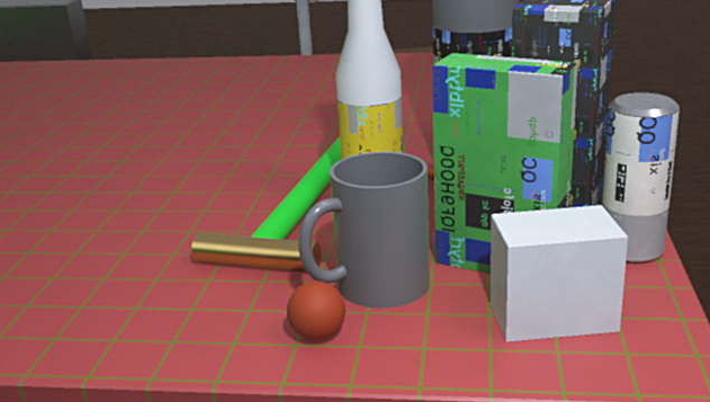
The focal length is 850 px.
Nearer to camera: the box @ (497, 146), or the bottle @ (368, 72)? -> The box.
Nearer to camera: the point at (670, 226), or the can @ (640, 170)? -> The can @ (640, 170).
Nearer to camera: the hammer @ (273, 230), or the point at (621, 238)? -> The point at (621, 238).
Nearer to camera: the point at (485, 268), or the point at (2, 80)? -> The point at (485, 268).
Nearer to camera: the point at (296, 137), or the point at (303, 253)? -> The point at (303, 253).
Quick check: how far is the box @ (497, 146) from the point at (303, 253)? -> Around 171 mm.
